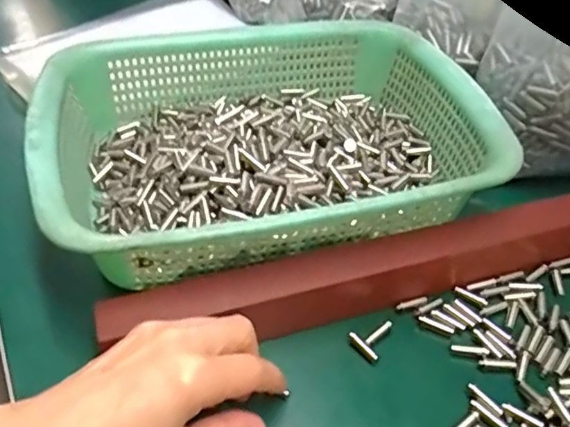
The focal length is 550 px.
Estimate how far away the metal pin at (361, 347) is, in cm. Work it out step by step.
Edges: (348, 333), (376, 362)
Physical span ≈ 2.3 cm
Span in pixels = √((376 - 348)² + (362 - 333)²) = 40 px
Depth = focal length · physical span / span in pixels = 550 · 2.3 / 40 = 31.6 cm
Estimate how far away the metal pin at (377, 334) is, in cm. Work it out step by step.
Edges: (366, 343), (392, 322)
Physical span ≈ 2.0 cm
Span in pixels = √((392 - 366)² + (343 - 322)²) = 33 px
Depth = focal length · physical span / span in pixels = 550 · 2.0 / 33 = 33.3 cm
